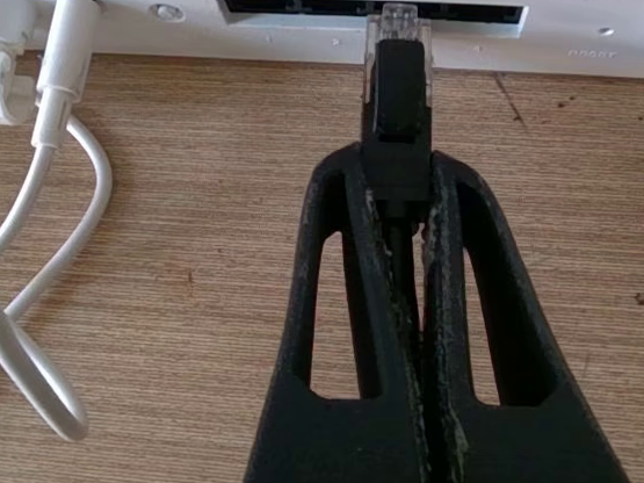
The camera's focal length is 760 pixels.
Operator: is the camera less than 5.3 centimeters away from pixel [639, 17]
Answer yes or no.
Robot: no
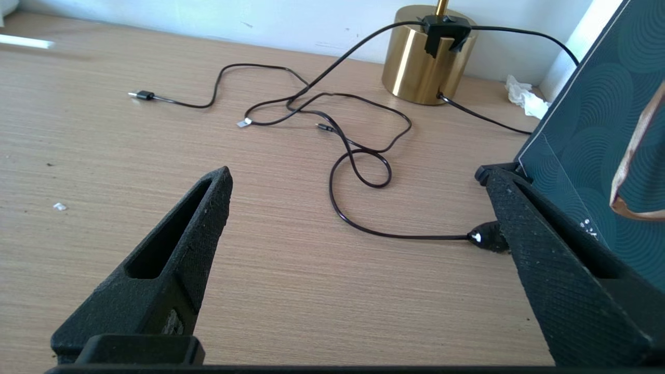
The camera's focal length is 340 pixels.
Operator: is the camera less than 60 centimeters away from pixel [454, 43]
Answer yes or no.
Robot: yes
